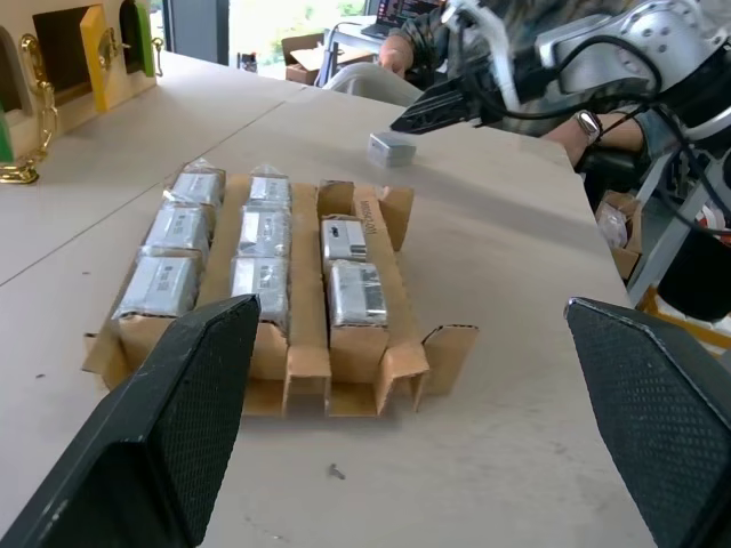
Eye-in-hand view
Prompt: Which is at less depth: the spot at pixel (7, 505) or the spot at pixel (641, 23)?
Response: The spot at pixel (7, 505).

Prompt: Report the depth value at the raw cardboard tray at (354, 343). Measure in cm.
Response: Around 20.4 centimeters.

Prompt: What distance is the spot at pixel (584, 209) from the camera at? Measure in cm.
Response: Around 46.3 centimeters.

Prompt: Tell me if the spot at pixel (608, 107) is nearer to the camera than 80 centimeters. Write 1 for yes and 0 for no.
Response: 1

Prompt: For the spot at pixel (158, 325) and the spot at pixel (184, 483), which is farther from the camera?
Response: The spot at pixel (158, 325).

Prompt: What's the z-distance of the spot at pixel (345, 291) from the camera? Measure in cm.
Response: Around 21.2 centimeters.

